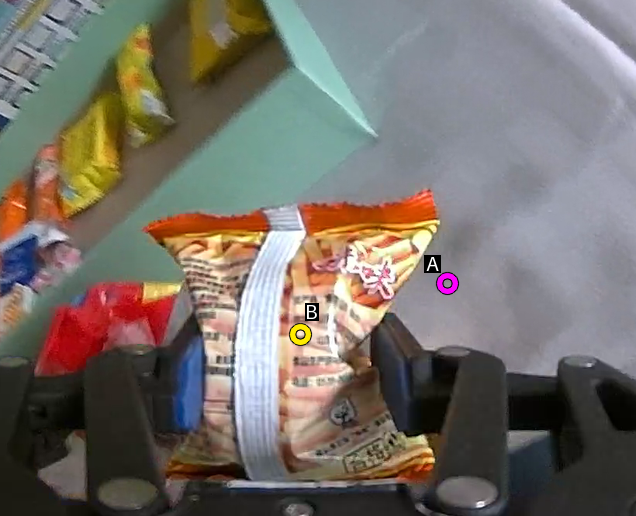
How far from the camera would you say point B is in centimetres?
From the lens, point B is about 12.5 cm away.

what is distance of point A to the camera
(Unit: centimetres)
From the lens, point A is about 21.2 cm away.

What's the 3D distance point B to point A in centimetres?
The direct distance between point B and point A works out to 10.1 cm.

